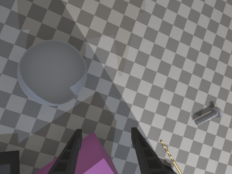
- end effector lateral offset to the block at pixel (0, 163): Left by 4.2 in
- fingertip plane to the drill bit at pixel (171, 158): 2.5 in
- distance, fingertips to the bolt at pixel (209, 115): 6.8 in
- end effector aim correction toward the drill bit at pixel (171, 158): Right by 3.6 in and down by 3.3 in
